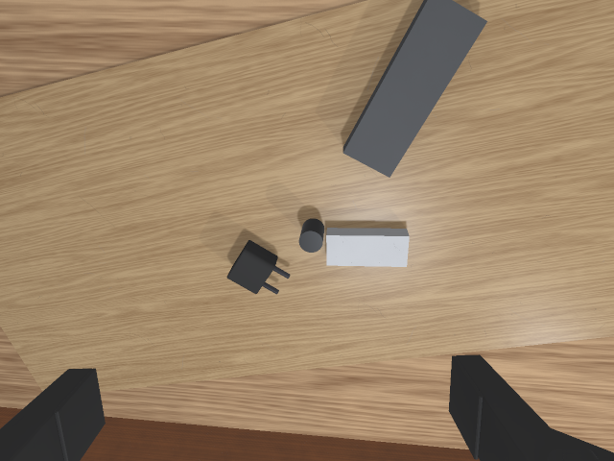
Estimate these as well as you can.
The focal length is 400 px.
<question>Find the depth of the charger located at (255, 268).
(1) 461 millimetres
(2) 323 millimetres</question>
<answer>(2) 323 millimetres</answer>
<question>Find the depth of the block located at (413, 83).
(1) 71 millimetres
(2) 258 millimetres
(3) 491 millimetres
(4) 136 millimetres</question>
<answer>(2) 258 millimetres</answer>
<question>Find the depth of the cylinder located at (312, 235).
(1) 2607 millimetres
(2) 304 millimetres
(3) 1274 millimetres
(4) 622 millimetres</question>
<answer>(2) 304 millimetres</answer>
